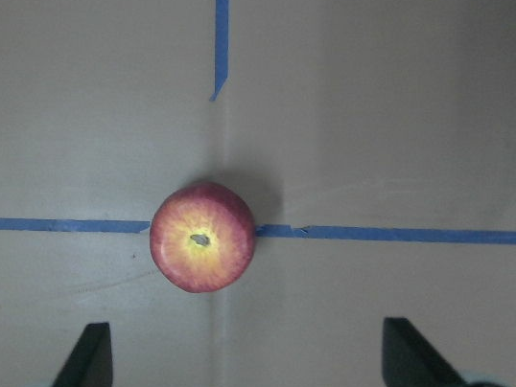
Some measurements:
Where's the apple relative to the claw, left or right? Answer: left
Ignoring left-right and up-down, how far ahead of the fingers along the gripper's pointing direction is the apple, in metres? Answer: 0.13 metres or so.
